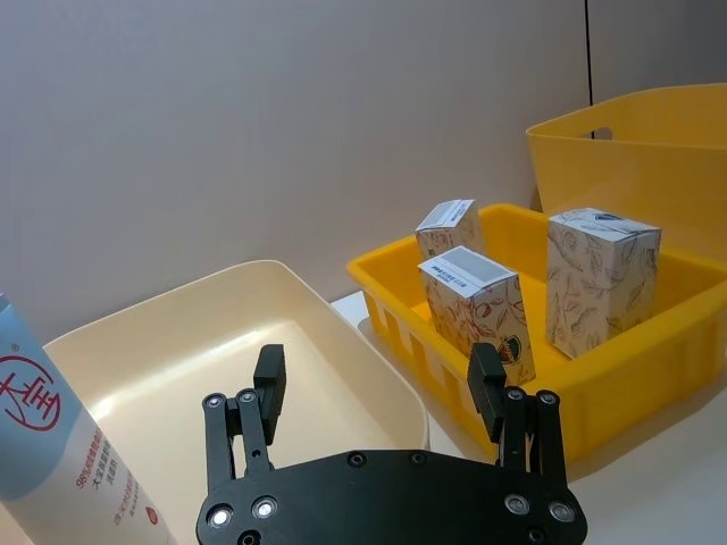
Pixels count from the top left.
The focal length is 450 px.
Estimate the distance that separates the pale-blue squeeze tube at pixel (57, 453) and the spot at (412, 226). Use cm. Format: JSON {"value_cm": 40.8}
I'm checking: the spot at (483, 116) further than 20 centimeters from the camera? Format: JSON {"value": true}
At what distance from the camera does the pale-blue squeeze tube at pixel (57, 453) appear in cm? Format: JSON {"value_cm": 19.3}
distance camera the spot at (177, 396)
Use cm. Format: JSON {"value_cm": 41.4}
Please tell me the depth of the spot at (97, 246) as seen from the camera. Use cm. Format: JSON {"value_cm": 41.0}
